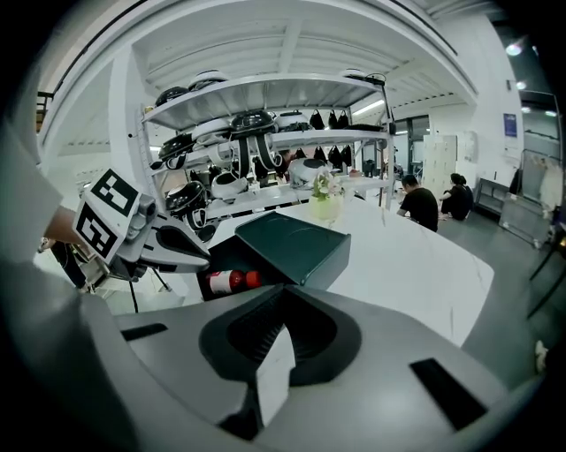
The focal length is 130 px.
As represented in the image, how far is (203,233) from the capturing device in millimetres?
1028

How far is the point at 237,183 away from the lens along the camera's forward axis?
1004 millimetres

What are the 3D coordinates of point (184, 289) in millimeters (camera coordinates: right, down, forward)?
(-968, 668, 1036)

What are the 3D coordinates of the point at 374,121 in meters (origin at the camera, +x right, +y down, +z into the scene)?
(3.335, -3.676, 3.738)

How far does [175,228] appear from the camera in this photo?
0.572 ft

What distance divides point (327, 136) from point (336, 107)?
870 mm

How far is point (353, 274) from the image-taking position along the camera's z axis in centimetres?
24.9

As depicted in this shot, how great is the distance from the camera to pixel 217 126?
0.722m

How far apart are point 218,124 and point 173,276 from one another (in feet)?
4.296

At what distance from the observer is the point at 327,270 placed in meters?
0.205

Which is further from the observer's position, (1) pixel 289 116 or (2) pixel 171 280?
(2) pixel 171 280

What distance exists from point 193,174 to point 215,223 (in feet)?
2.364

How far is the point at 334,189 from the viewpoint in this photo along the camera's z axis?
0.419 meters

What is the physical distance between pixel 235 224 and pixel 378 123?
1522 millimetres

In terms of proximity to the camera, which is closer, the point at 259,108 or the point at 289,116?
the point at 289,116

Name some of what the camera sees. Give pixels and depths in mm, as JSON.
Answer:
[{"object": "bottle", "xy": [228, 281], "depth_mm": 222}]

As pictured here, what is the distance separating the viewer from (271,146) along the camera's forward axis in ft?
2.542
